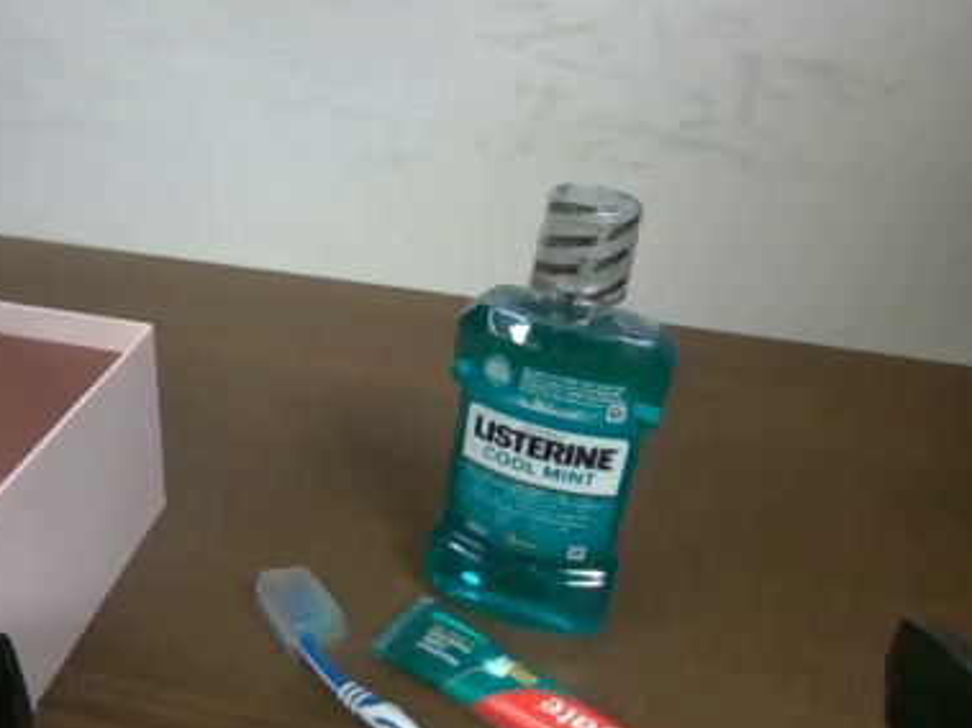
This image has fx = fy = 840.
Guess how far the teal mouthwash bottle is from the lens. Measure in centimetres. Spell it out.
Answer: Twenty-eight centimetres
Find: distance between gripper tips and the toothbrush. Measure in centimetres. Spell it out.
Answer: Twenty-five centimetres
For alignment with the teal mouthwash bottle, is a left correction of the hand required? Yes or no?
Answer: No
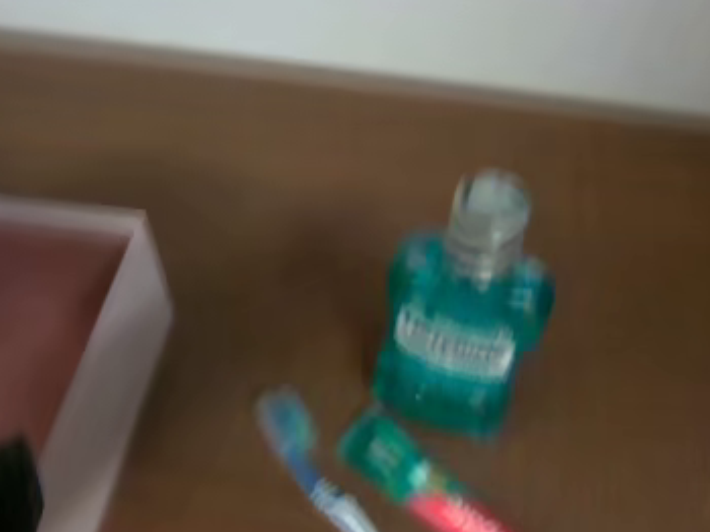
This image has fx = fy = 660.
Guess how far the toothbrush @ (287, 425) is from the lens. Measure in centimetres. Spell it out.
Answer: Thirty-eight centimetres
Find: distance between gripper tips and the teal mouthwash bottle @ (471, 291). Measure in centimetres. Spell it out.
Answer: Twenty centimetres
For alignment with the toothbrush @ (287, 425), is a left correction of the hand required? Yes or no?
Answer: Yes
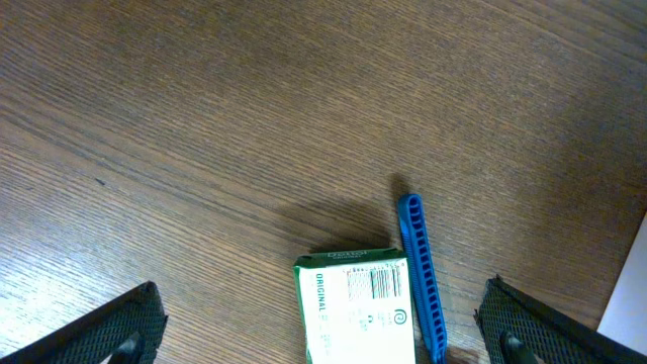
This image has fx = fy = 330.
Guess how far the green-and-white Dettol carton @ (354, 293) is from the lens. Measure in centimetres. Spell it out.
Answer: Fifteen centimetres
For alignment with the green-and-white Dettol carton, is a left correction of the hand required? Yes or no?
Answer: No
